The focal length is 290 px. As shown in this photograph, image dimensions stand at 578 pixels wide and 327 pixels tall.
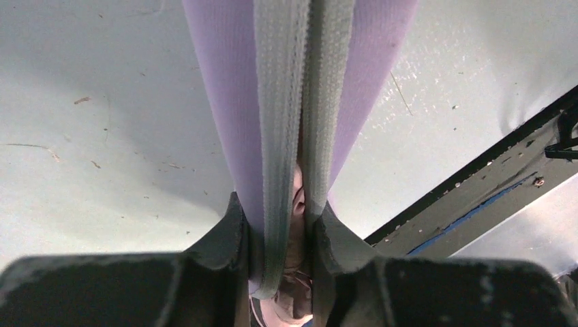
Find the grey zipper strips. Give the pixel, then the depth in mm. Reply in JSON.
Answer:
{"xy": [279, 102], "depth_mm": 69}

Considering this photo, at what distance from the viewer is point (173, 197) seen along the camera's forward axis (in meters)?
0.19

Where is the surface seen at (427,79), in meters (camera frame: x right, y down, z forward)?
(0.088, -0.054, 0.187)

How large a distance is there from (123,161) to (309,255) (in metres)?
0.13

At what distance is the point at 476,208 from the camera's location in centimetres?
30.2

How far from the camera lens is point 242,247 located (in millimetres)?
80

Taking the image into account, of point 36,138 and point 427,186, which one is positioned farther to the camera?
point 427,186

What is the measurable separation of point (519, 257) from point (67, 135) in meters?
0.55

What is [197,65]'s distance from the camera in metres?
0.14

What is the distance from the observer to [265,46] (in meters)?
0.06

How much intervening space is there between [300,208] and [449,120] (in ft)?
0.56

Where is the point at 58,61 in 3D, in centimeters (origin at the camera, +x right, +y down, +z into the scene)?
(-10.0, -4.4, 12.5)

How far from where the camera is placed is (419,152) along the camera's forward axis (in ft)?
0.75

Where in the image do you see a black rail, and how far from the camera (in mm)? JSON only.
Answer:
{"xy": [477, 180], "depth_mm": 273}

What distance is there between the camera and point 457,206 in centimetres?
28.9

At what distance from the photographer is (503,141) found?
0.822 feet

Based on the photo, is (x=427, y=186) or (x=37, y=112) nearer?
(x=37, y=112)

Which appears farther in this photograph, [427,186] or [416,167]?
[427,186]
